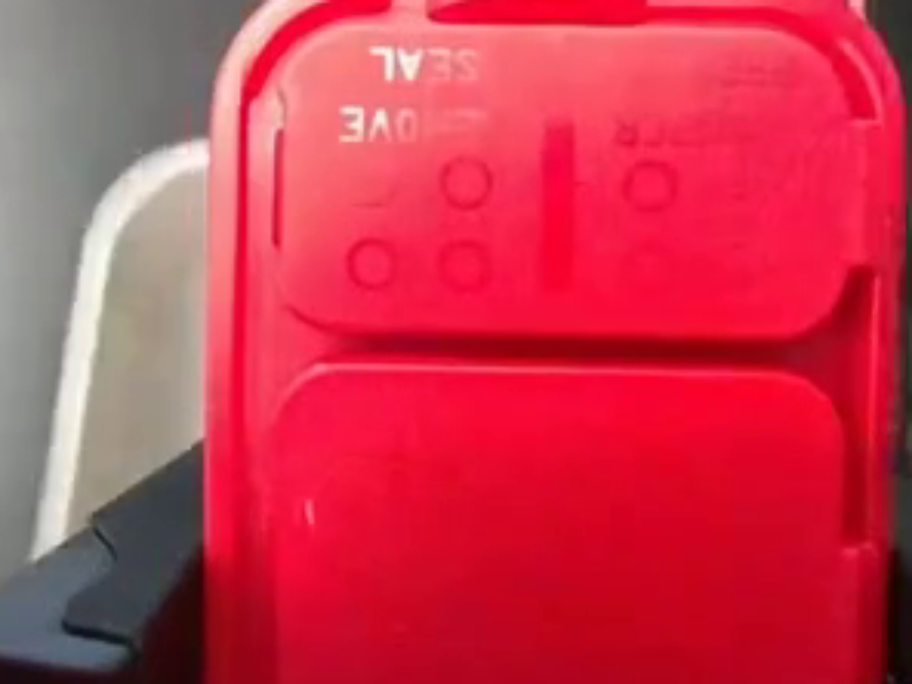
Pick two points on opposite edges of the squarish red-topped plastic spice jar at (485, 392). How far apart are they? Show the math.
Physical size ≈ 4.6 cm
Opposite edges: (209, 390), (896, 396)
Size in the image = √((896 − 209)² + (396 − 390)²) = 687 px
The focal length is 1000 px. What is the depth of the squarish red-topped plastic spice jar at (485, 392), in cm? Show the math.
Depth = focal length × physical size / size in the image = 1000 × 4.6 / 687 = 6.7 cm
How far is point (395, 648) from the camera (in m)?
0.064
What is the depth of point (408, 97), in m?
0.064
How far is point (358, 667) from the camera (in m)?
0.064
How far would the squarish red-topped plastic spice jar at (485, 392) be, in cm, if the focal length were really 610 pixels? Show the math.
Depth = focal length × physical size / size in the image = 610 × 4.6 / 687 = 4.1 cm
